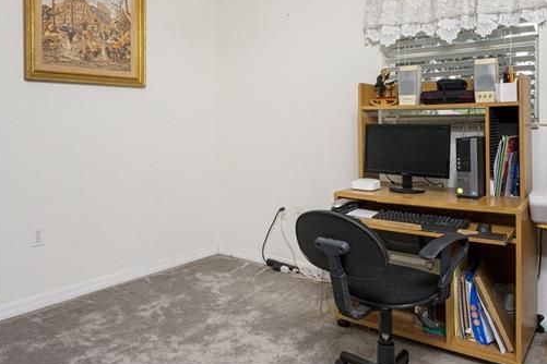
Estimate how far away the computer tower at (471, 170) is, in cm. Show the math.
Edges: (469, 135), (469, 198)
Actual size ~ 33.9 cm
Size in pixels = 198 - 135 = 63 px
Focal length ~ 450 px
Distance = focal length * actual size / size in pixels = 450 * 33.9 / 63 = 242.1 cm
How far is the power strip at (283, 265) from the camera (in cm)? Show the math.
Edges: (264, 261), (300, 270)
Actual size ~ 30.1 cm
Size in pixels = sqrt((300 - 264)**2 + (270 - 261)**2) = 37 px
Distance = focal length * actual size / size in pixels = 450 * 30.1 / 37 = 366.1 cm
